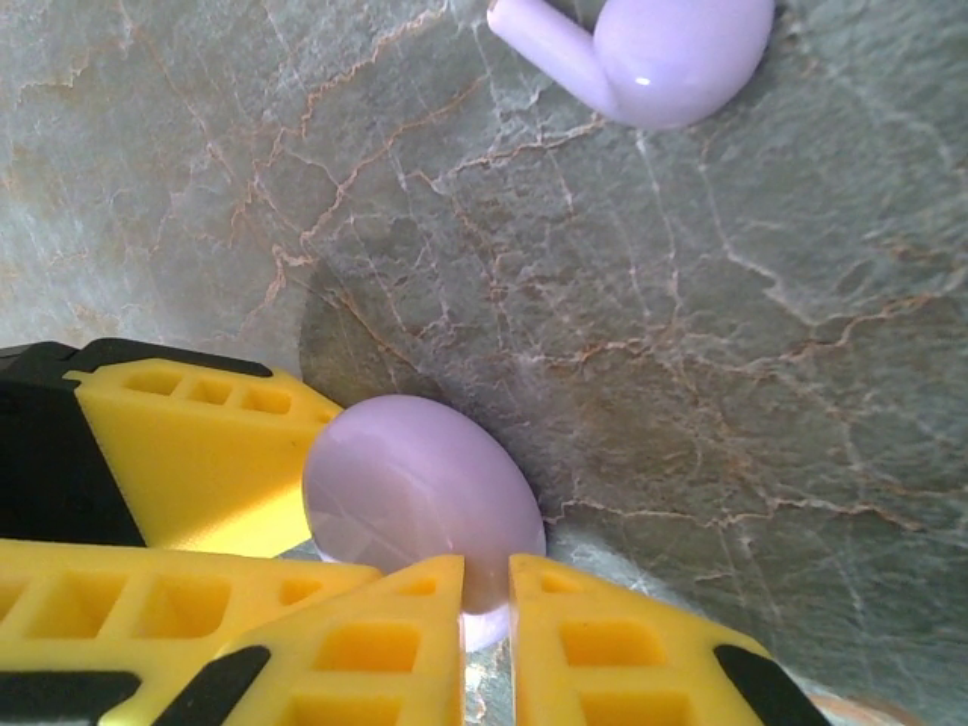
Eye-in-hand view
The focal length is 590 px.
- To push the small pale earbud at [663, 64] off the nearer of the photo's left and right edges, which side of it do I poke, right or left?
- left
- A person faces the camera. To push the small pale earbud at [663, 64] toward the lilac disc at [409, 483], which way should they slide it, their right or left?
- right
